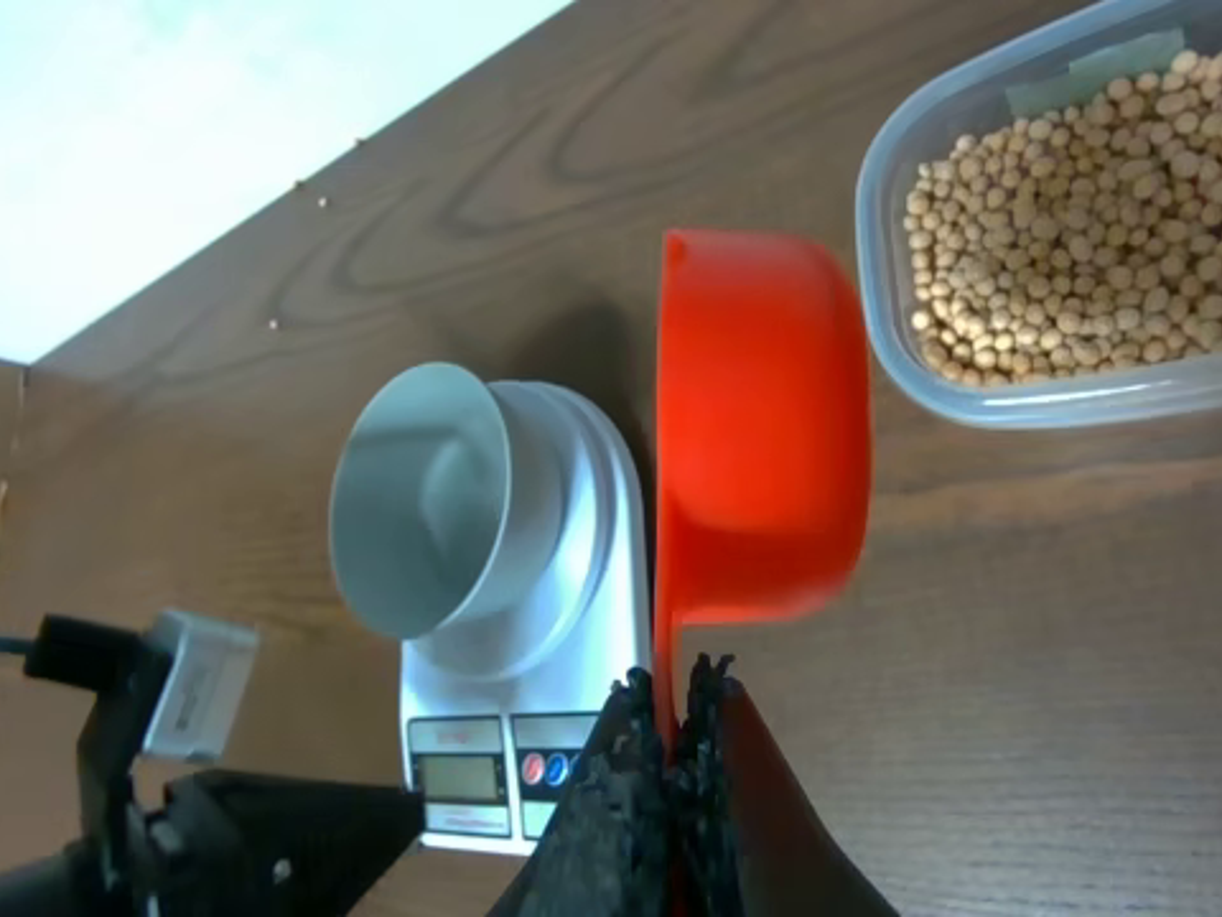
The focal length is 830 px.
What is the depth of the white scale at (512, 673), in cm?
39.4
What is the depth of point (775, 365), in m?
0.096
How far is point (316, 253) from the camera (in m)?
0.603
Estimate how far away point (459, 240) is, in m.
0.505
